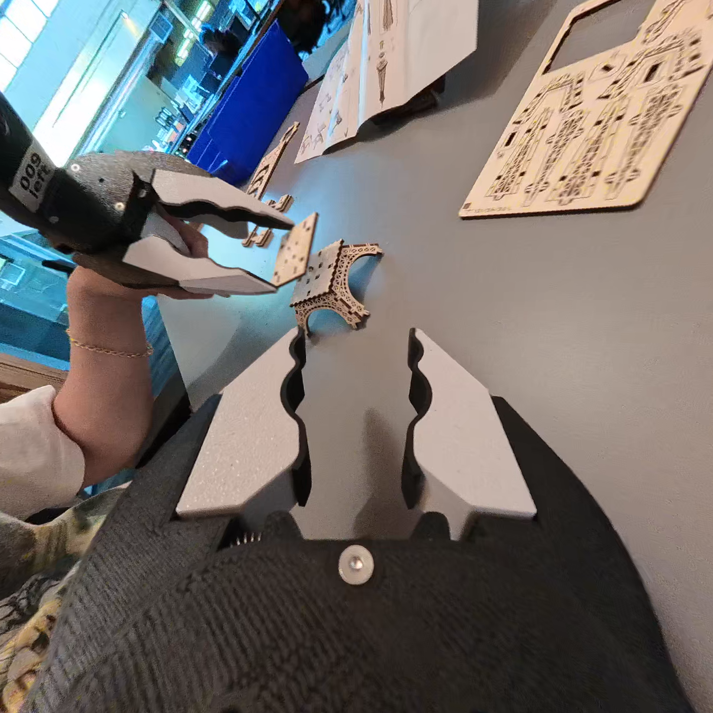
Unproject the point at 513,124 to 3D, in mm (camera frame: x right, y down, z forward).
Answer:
(102, -152, 196)

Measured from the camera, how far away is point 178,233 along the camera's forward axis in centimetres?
25.6

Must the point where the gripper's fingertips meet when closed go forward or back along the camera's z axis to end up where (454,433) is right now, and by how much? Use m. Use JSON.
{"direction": "back", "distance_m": 0.074}

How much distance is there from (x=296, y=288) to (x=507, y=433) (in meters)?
0.195

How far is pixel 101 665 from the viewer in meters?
0.040

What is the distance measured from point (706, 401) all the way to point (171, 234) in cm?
32.4

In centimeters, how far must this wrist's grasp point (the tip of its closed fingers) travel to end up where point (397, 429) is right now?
5.9

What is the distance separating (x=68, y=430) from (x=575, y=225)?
0.507m

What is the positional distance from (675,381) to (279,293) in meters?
0.304

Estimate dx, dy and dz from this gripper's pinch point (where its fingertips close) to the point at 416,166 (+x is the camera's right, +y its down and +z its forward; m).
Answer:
(0.050, -0.147, 0.101)

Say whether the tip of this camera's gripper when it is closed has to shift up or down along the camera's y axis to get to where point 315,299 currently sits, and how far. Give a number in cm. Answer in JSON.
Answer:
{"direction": "up", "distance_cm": 2.8}

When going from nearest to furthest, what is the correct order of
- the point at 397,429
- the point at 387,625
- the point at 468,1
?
the point at 387,625 < the point at 397,429 < the point at 468,1

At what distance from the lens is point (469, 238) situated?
182 millimetres

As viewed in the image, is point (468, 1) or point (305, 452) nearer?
point (305, 452)

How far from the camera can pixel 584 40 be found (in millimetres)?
187

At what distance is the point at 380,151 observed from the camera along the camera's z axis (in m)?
0.307

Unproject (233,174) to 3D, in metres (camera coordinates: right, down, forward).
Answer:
(-0.281, -0.413, 0.680)

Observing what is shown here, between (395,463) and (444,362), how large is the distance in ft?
0.237

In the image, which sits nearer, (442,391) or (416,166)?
(442,391)

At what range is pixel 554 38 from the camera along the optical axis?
0.206 m

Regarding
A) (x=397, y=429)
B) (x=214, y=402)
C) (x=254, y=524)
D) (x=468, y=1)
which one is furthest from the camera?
(x=468, y=1)

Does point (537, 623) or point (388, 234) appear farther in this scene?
point (388, 234)

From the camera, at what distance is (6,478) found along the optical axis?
295mm

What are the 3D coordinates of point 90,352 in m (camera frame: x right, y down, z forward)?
(-0.268, -0.004, 0.300)

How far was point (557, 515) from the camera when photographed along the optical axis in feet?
0.200

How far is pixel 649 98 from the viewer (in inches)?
5.59

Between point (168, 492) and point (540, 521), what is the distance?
0.255 feet
